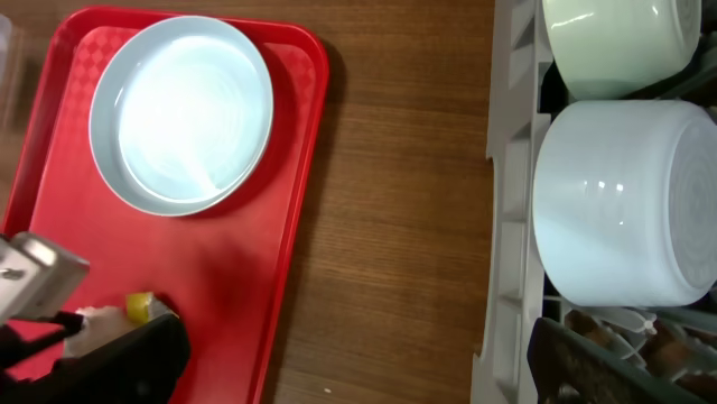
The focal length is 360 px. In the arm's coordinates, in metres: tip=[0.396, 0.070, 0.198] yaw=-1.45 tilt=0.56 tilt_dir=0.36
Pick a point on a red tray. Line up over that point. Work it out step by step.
Red tray: pixel (207, 258)
Where the gripper would land: (392, 272)
Error right in the picture ≈ -0.166 m
Error up in the picture ≈ 0.009 m
Picture right, in the arm's axes = (cos(yaw), sin(yaw)) = (cos(-1.45), sin(-1.45)) = (0.121, -0.993)
Picture up, in the arm's axes = (-sin(yaw), cos(yaw)) = (0.993, 0.121)
Move = error right · picture right + error up · picture up = -0.166 · (0.121, -0.993) + 0.009 · (0.993, 0.121) = (-0.011, 0.166) m
Goal = tip + move = (0.396, 0.070) + (-0.011, 0.166) = (0.385, 0.236) m
Length of the move = √((-0.011)² + 0.166²) = 0.166 m
Lined up to begin with (within 0.02 m)? 0.166 ≥ 0.02, so no
